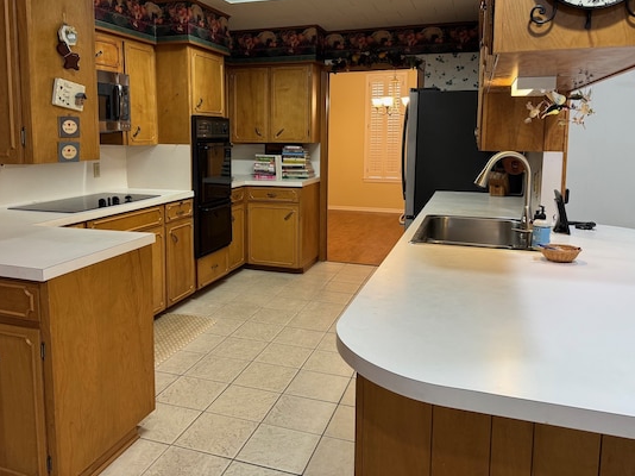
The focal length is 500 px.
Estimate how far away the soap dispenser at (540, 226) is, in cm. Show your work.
Edges: (542, 205), (540, 247)
Actual size ≈ 16.8 cm
Size in the image = √((542 - 540)² + (247 - 205)²) = 42 px
Depth = focal length · actual size / size in the image = 500 · 16.8 / 42 = 200.0 cm
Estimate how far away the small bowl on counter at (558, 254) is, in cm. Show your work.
Edges: (540, 250), (580, 252)
Actual size ≈ 14.2 cm
Size in the image = √((580 - 540)² + (252 - 250)²) = 40 px
Depth = focal length · actual size / size in the image = 500 · 14.2 / 40 = 177.5 cm
